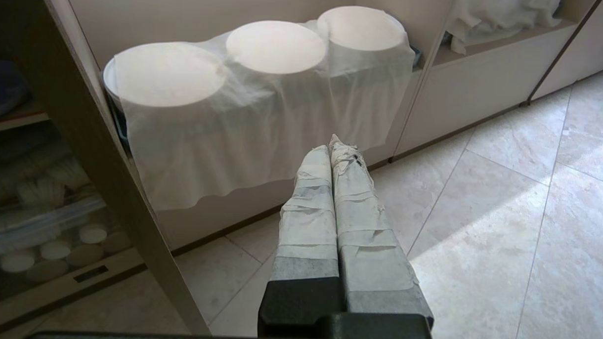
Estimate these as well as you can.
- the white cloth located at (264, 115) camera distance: 743 mm.
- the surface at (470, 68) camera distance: 1073 mm.
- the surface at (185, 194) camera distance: 766 mm.
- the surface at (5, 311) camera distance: 752 mm.
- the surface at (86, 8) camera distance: 759 mm.
